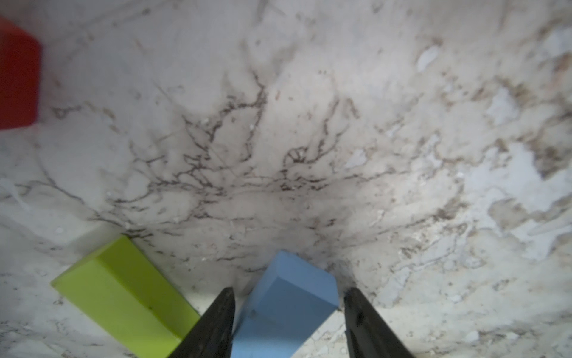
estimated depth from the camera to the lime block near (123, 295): 85 mm
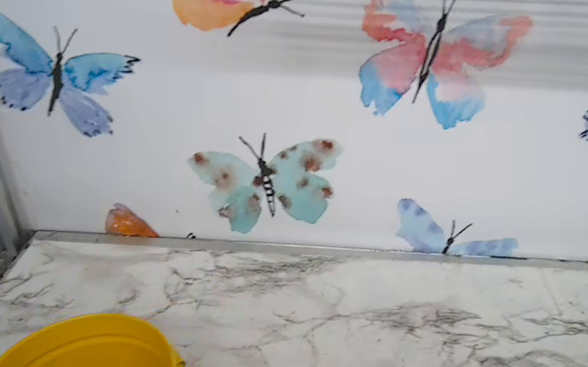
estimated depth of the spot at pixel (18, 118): 516 mm
